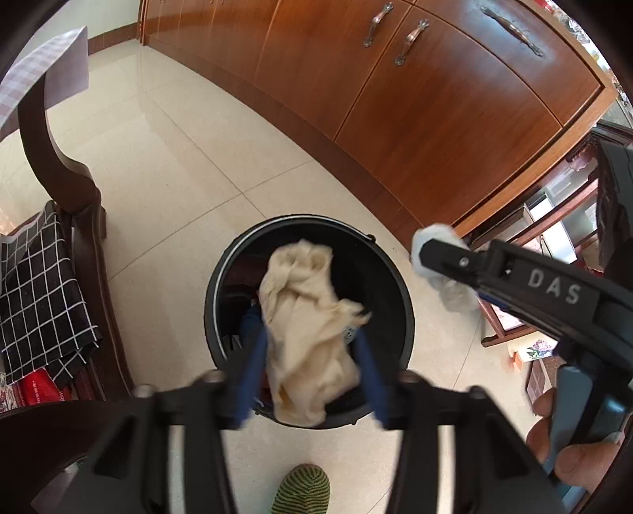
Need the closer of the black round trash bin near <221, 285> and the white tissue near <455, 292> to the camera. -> white tissue
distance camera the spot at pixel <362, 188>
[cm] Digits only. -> 64.6
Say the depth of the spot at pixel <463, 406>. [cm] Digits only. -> 6.2
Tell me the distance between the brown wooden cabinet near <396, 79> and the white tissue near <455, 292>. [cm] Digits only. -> 50.0
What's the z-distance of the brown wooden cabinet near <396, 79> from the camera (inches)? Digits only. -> 14.8
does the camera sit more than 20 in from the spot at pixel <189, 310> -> No
